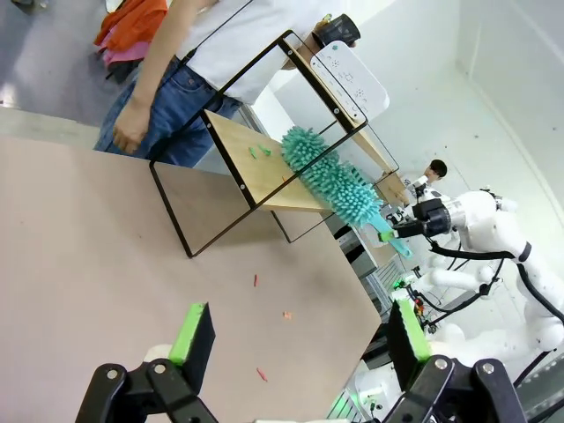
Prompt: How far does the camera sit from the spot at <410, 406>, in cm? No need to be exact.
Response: Looks like 7 centimeters.

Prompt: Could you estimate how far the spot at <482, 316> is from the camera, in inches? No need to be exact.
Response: The depth is 106 inches.

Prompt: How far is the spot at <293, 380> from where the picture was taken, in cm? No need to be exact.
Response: 56 centimeters, roughly.

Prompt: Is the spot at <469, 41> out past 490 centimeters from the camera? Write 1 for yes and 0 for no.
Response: 0

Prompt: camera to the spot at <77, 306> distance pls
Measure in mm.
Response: Looks like 323 millimeters.

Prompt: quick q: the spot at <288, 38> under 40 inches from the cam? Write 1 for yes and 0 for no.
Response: 1

